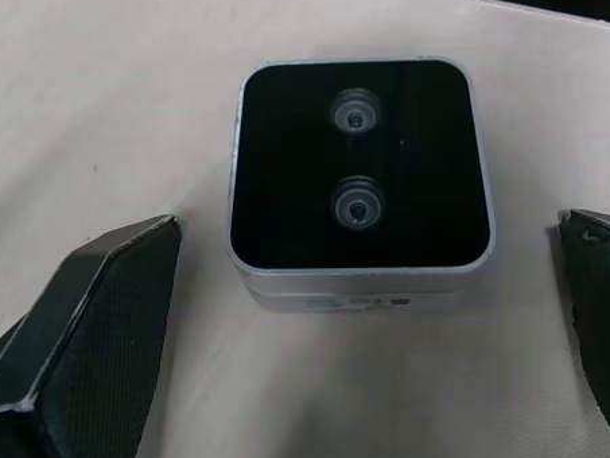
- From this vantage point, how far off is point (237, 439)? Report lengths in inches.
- approximately 3.6 inches
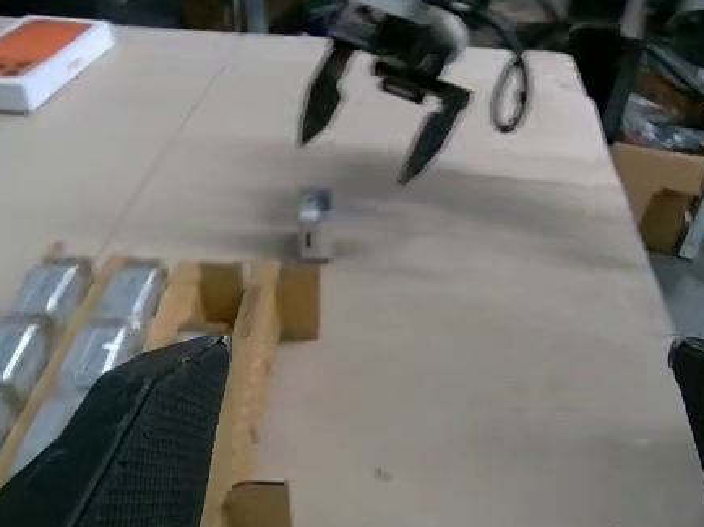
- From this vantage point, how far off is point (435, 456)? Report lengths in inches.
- approximately 12.4 inches
